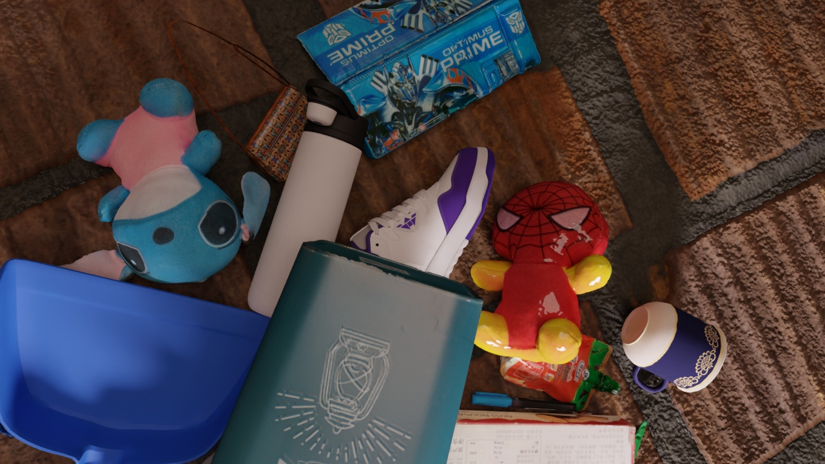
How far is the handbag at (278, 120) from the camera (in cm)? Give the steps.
Edge pixels: (170, 21), (297, 148)
Physical size ≈ 17.7 cm
Apparent size = √((297 − 170)² + (148 − 21)²) = 180 px
Focal length ≈ 590 px
Depth = focal length × physical size ÷ apparent size = 590 × 17.7 ÷ 180 = 58.0 cm
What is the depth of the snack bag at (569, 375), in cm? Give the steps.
Edge pixels: (503, 378), (611, 348)
Physical size ≈ 13.0 cm
Apparent size = √((611 − 503)² + (378 − 348)²) = 112 px
Depth = focal length × physical size ÷ apparent size = 590 × 13.0 ÷ 112 = 68.5 cm
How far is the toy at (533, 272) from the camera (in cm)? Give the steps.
Edge pixels: (549, 181), (549, 363)
Physical size ≈ 19.8 cm
Apparent size = 363 − 181 = 182 px
Depth = focal length × physical size ÷ apparent size = 590 × 19.8 ÷ 182 = 64.2 cm
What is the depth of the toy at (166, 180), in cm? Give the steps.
Edge pixels: (164, 77), (164, 283)
Physical size ≈ 20.2 cm
Apparent size = 283 − 77 = 206 px
Depth = focal length × physical size ÷ apparent size = 590 × 20.2 ÷ 206 = 57.9 cm
